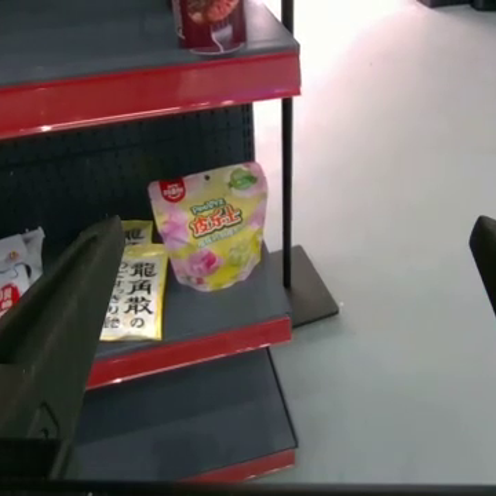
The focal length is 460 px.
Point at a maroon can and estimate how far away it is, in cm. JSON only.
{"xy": [211, 26], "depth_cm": 39.3}
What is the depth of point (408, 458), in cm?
105.2
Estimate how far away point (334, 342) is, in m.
1.261
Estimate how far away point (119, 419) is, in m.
1.027
